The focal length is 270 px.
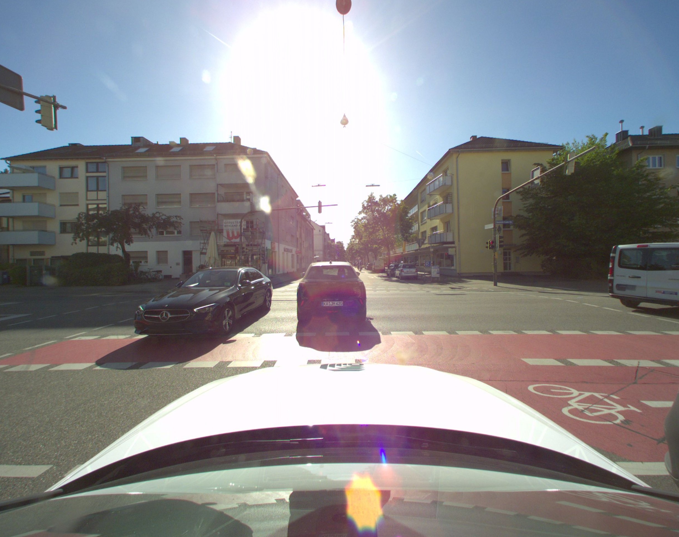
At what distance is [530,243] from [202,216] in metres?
31.1

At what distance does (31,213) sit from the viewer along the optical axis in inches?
996

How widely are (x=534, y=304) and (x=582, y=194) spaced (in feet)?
52.6

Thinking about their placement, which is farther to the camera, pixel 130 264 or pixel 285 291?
pixel 130 264

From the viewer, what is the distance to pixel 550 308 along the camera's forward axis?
8.19 m

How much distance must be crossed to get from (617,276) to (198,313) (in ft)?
37.9

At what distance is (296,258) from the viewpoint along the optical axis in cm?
4217

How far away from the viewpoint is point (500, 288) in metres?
15.5

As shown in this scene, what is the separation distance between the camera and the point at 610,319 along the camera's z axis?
6706 mm

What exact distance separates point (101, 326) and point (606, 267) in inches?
574

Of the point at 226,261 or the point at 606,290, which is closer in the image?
the point at 606,290

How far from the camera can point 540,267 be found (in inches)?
1014

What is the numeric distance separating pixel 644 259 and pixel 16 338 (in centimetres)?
1599

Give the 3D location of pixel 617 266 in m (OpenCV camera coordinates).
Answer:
(8.25, -0.07, 8.03)

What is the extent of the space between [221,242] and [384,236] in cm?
2004

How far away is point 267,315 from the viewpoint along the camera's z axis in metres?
7.72

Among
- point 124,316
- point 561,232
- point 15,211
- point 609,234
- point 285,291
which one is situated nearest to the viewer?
point 124,316

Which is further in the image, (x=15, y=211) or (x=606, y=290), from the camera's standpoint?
(x=15, y=211)

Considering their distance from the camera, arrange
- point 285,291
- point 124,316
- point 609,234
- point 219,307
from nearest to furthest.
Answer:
point 219,307 → point 124,316 → point 285,291 → point 609,234

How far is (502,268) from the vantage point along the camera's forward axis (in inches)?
1017

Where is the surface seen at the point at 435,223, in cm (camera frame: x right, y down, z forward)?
(1129, -531, 3153)

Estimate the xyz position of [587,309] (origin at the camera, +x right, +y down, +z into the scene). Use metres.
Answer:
(7.28, 1.19, 7.96)

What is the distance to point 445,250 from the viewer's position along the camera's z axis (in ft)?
95.8
